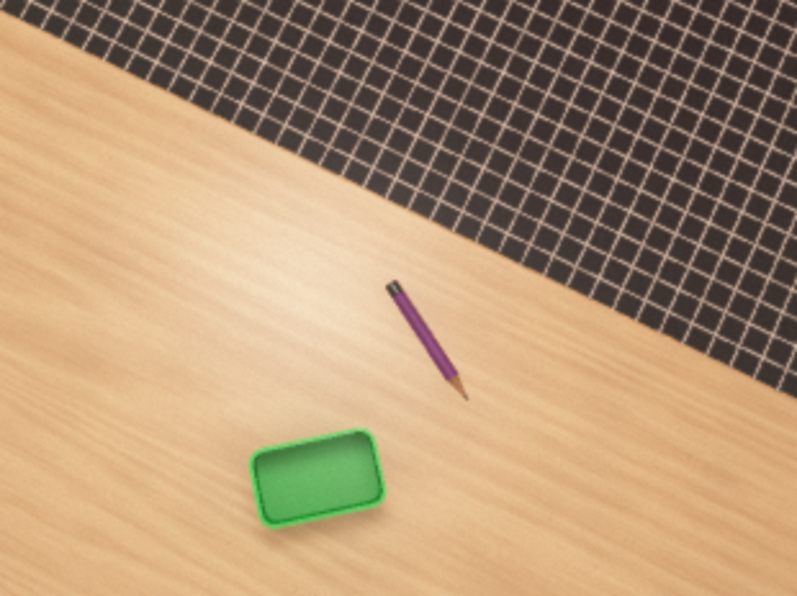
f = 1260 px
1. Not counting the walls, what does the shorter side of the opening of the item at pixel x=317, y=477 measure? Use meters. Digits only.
0.043
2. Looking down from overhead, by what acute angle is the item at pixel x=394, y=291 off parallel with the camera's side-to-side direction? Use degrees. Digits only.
57
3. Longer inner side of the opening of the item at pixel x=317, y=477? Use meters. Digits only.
0.073
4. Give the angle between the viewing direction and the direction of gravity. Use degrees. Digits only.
8
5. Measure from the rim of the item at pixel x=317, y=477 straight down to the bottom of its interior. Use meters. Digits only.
0.041
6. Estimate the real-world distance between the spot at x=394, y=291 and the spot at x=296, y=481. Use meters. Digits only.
0.135
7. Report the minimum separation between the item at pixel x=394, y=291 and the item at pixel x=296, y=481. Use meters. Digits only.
0.059
